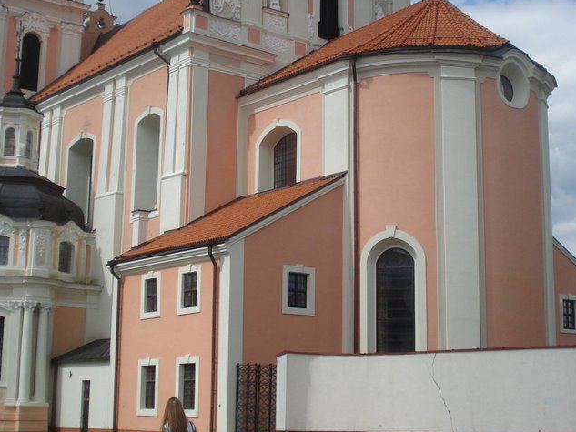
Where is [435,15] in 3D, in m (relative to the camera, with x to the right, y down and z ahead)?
(4.27, -5.80, 29.28)

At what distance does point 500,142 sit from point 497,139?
11cm

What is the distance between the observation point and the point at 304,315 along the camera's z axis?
26.4 meters

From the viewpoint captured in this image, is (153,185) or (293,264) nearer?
(293,264)

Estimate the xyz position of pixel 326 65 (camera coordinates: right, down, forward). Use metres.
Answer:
(1.08, -4.27, 28.73)

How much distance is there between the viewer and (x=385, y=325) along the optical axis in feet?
88.2

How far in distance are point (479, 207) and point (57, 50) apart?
26423 millimetres

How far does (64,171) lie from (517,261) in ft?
64.6

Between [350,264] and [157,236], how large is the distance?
720 centimetres

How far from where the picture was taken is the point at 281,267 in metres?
26.1

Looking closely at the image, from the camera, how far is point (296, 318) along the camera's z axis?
2620cm

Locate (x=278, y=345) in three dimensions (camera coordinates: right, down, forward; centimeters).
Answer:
(-22, 324, 2578)

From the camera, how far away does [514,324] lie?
2617cm

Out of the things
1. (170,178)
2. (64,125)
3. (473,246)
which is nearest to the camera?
(473,246)

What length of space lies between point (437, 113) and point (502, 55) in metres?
2.47

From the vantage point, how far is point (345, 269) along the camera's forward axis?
27209mm

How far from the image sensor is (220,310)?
25.4 m

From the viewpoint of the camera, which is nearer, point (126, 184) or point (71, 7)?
point (126, 184)

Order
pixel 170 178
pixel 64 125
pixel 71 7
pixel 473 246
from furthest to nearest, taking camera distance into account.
pixel 71 7
pixel 64 125
pixel 170 178
pixel 473 246

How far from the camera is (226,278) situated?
2537 centimetres

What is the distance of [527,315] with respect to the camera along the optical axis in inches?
1043

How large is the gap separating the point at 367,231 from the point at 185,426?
57.4 feet
